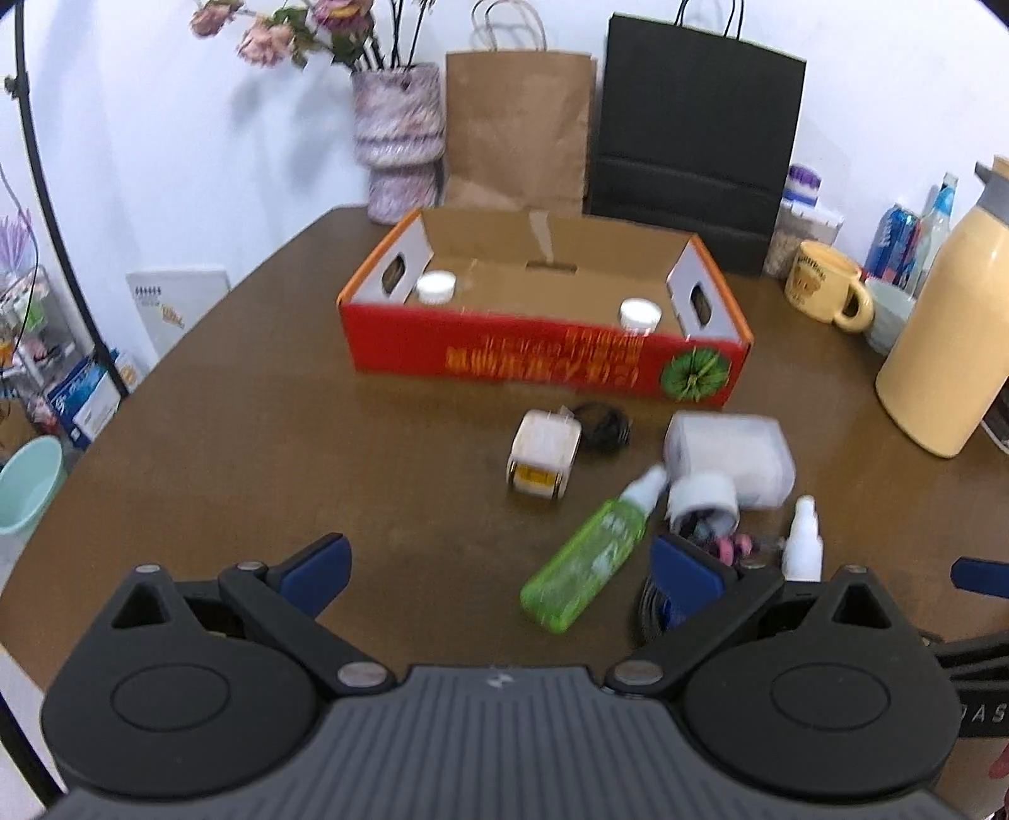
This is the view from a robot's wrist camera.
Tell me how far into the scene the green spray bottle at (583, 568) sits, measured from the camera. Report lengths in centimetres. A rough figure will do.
24
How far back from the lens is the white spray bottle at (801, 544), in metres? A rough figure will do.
0.26
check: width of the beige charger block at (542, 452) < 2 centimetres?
nope
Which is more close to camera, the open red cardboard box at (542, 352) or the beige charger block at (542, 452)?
beige charger block
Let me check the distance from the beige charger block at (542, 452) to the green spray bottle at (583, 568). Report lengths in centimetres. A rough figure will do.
8
